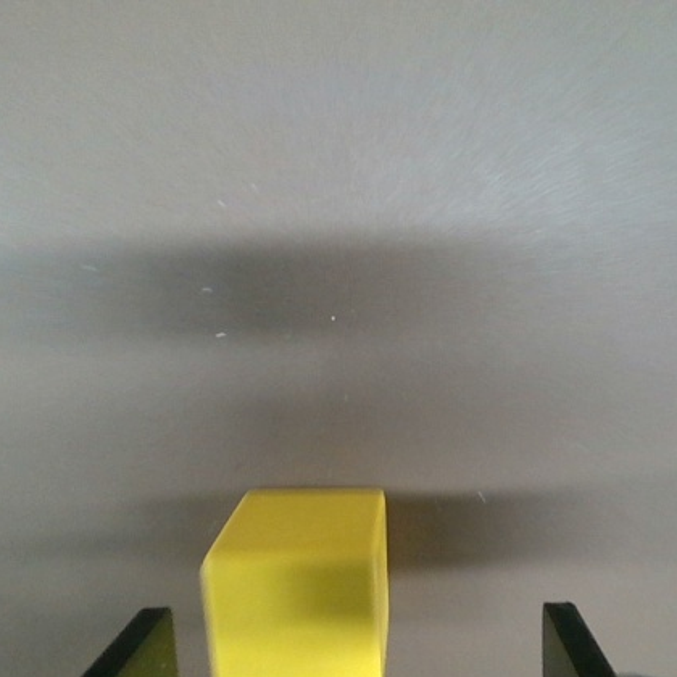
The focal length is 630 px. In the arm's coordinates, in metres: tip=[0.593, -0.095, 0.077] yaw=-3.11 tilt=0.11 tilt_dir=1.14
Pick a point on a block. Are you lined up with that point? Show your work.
Block: pixel (297, 600)
Where the gripper would land: (365, 584)
Gap right in the image ≈ -0.020 m
Gap up in the image ≈ -0.004 m
Image right, in the arm's axes = (cos(yaw), sin(yaw)) = (cos(-3.11), sin(-3.11)) = (-1.000, -0.032)
Image up, in the arm's axes = (-sin(yaw), cos(yaw)) = (0.032, -1.000)
Move = gap right · image right + gap up · image up = -0.020 · (-1.000, -0.032) + (-0.004) · (0.032, -1.000) = (0.020, 0.005) m
Goal = tip + move = (0.593, -0.095) + (0.020, 0.005) = (0.613, -0.090) m
Length of the move = √(0.020² + 0.005²) = 0.021 m
Lined up (within 0.02 m)? 0.021 ≥ 0.02, so no
